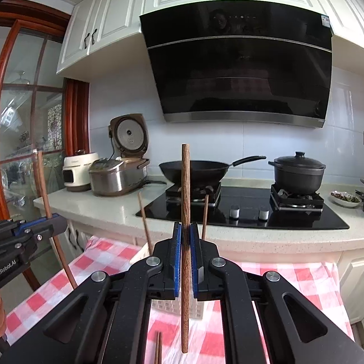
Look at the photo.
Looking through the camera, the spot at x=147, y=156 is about 1133 mm away.
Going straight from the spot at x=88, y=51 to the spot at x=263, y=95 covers 1001 mm.
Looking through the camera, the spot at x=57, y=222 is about 143 mm away.
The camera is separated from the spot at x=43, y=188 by 133 mm.
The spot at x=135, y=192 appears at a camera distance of 899 mm.
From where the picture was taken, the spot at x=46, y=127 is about 976 mm away.
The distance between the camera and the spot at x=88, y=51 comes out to 689 mm.
